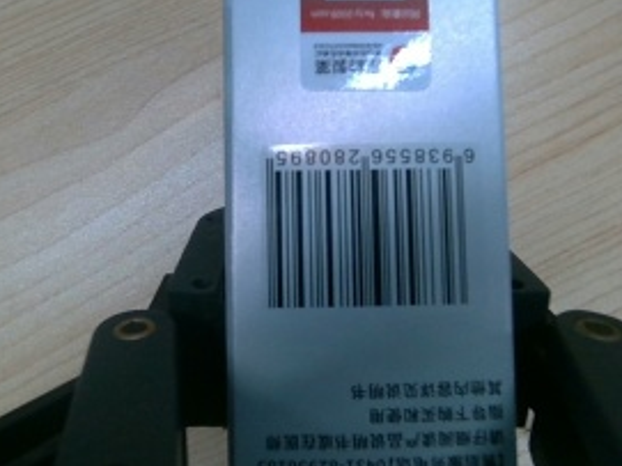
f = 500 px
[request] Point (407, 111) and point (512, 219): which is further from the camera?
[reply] Point (512, 219)
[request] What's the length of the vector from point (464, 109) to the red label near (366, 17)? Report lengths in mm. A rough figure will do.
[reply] 19 millimeters
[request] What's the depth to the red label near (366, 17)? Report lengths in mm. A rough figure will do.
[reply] 70 millimeters
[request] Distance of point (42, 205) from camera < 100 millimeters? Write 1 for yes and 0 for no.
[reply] 0
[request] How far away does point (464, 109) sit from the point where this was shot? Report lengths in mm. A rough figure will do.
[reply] 70 millimeters
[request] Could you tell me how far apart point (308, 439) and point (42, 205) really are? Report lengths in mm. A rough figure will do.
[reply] 119 millimeters
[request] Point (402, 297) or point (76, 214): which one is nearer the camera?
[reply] Point (402, 297)
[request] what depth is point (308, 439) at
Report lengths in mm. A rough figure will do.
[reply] 67 millimeters
